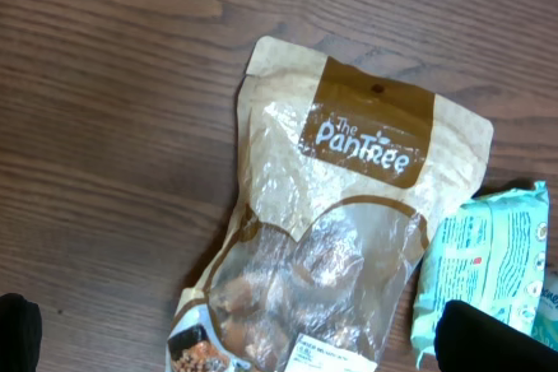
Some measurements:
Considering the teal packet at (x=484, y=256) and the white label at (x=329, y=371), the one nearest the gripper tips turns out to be the white label.
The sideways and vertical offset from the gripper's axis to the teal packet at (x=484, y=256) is 6.1 inches to the right and 3.4 inches down.
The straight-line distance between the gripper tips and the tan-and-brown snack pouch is 6.4 inches.
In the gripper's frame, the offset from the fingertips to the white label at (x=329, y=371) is 2.3 inches to the right, 5.7 inches down and 3.9 inches forward.
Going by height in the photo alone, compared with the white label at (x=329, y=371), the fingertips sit higher.
